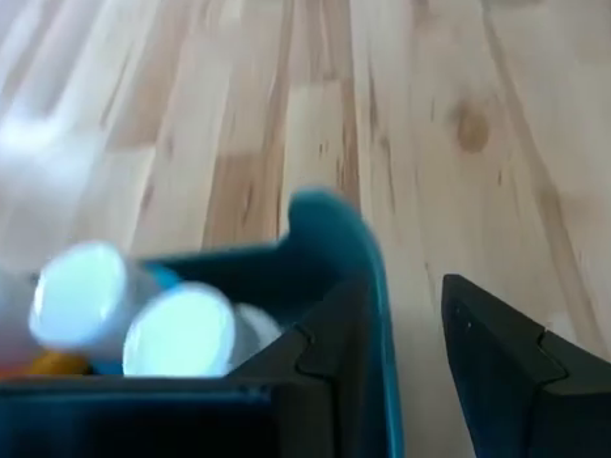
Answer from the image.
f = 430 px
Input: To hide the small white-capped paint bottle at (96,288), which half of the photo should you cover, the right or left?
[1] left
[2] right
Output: [1] left
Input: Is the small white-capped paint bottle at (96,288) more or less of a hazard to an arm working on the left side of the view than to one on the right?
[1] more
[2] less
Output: [1] more
